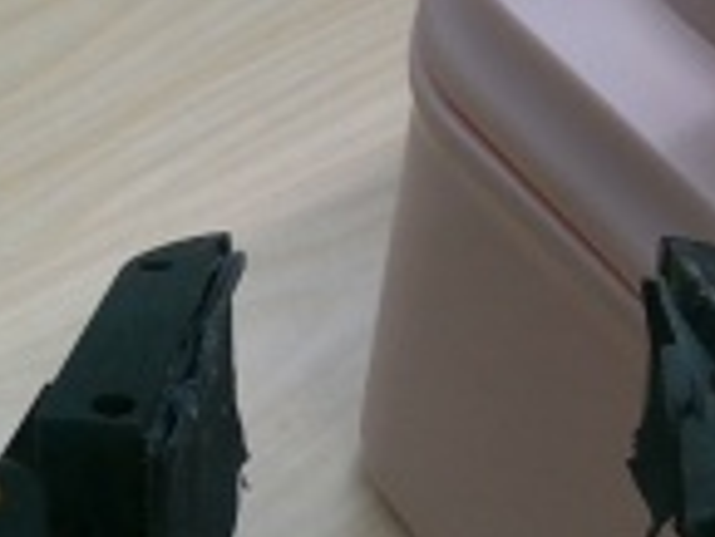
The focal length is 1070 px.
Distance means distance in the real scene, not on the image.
What is the distance between the spot at pixel 327,509 and the spot at pixel 525,347, measured point to point?
Close to 0.102 metres.
Estimate the distance between the camera and the spot at pixel 327,509.
Roughly 0.241 metres from the viewpoint.
So is the spot at pixel 36,288 further from the camera than 0.4 metres, would you say? Return a boolean.
False
How much distance separates the camera from the spot at pixel 525,347?
I'd estimate 0.154 metres.
which of the spot at pixel 229,145 and the spot at pixel 648,86 does the camera see from farther away
Looks like the spot at pixel 229,145.
Order the spot at pixel 707,238 and the spot at pixel 32,238 by distance to the camera: which is closest?
The spot at pixel 707,238 is the nearer one.
